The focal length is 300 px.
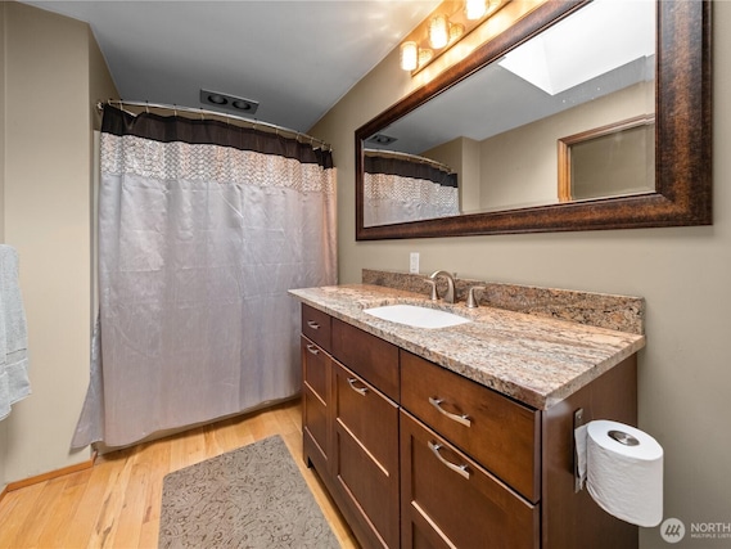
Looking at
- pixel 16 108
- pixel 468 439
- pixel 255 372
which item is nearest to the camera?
pixel 468 439

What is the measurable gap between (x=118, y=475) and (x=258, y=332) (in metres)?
0.98

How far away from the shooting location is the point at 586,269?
0.93 meters

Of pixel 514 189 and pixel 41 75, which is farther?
pixel 41 75

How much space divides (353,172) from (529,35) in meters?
1.24

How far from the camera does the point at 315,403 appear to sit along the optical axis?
1.45 metres

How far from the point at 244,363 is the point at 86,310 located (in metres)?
0.88

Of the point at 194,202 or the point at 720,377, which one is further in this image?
the point at 194,202

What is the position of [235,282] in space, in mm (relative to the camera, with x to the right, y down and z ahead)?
(-840, 50, 1937)

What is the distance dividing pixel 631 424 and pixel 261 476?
1.57m

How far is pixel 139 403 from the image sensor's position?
1685mm

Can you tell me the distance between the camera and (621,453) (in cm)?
56

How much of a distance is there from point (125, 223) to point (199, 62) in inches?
41.0

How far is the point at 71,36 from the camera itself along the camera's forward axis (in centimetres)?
147

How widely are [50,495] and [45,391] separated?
47 cm

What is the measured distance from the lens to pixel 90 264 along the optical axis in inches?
60.7

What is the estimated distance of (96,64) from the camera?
5.32ft

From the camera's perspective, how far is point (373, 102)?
186 centimetres

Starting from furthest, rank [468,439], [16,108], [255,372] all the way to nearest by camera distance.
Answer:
[255,372]
[16,108]
[468,439]

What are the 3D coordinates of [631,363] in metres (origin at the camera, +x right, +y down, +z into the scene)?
(0.73, 0.24, 0.81)

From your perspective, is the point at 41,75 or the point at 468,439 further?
the point at 41,75

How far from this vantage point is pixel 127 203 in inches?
63.9

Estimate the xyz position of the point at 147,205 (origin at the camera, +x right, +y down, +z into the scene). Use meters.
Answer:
(-1.22, -0.39, 1.67)
